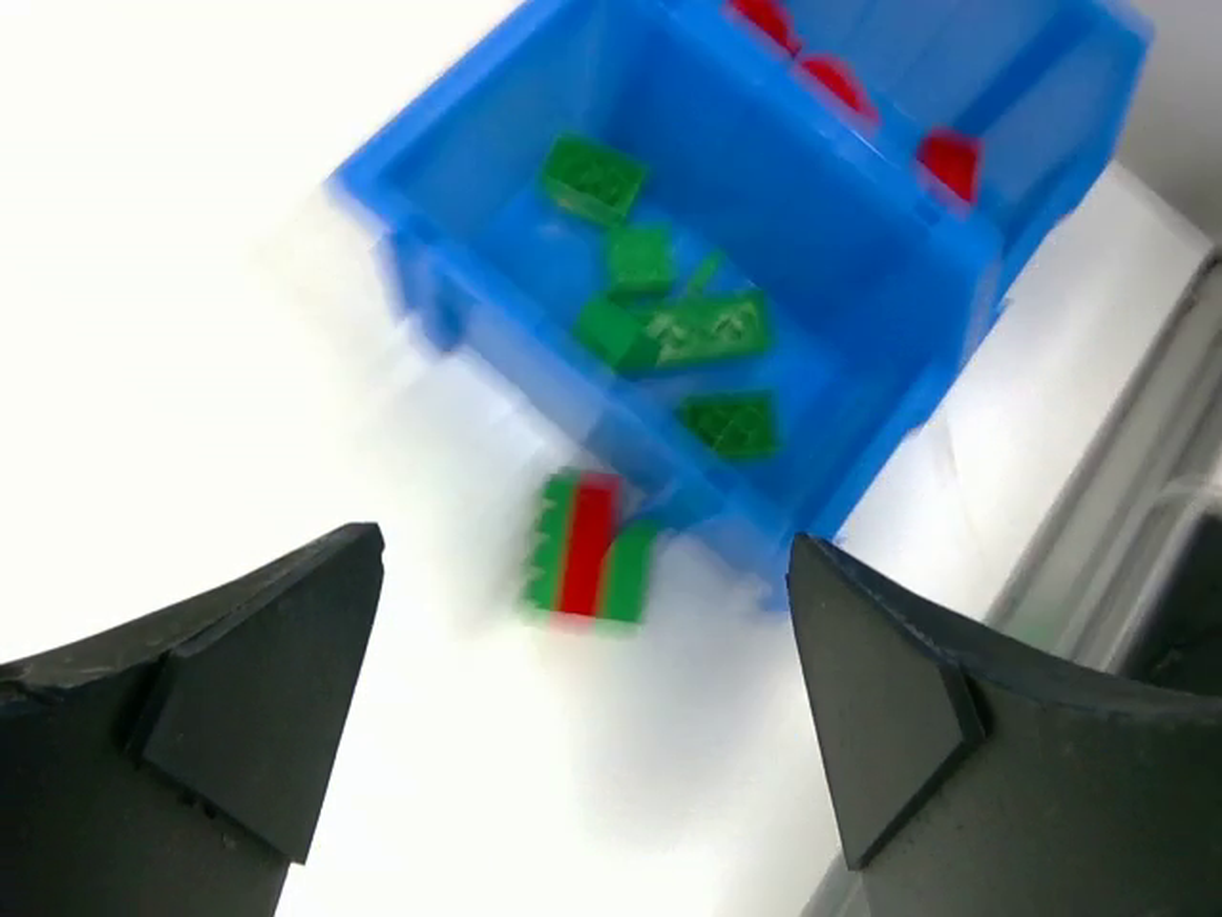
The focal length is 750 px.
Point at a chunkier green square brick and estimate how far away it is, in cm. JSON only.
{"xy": [592, 180], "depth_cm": 37.5}
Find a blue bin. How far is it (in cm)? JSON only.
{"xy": [875, 276], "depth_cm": 33.4}
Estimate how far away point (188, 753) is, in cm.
8.4
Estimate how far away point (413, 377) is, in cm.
36.3
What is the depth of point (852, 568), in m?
0.12
